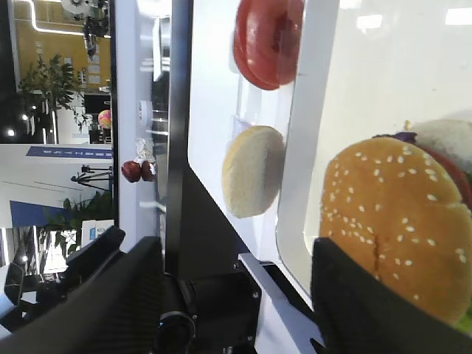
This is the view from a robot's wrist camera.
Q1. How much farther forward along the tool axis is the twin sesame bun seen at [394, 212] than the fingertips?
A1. 2.8 centimetres

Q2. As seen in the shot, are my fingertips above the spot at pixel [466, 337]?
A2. yes

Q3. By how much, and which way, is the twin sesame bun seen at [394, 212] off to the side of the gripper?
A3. right by 6.3 centimetres

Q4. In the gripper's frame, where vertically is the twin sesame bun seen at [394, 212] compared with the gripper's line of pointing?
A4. up by 0.4 centimetres

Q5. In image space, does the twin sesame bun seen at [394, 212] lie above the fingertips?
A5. yes

